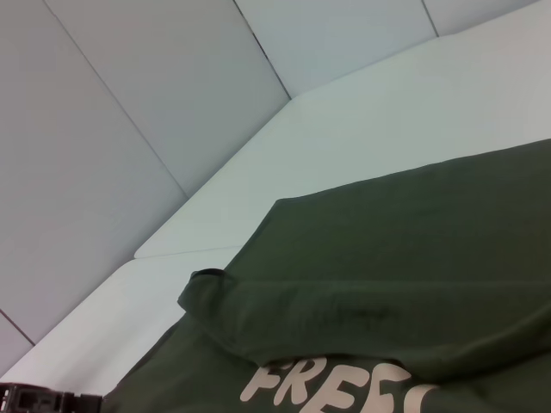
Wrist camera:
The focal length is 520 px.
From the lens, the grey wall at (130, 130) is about 99.4 cm away.
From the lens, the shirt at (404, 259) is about 45.8 cm away.
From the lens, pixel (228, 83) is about 117.7 cm away.
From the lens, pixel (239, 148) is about 118.3 cm away.
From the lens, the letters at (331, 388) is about 37.2 cm away.
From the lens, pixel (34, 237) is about 85.2 cm away.
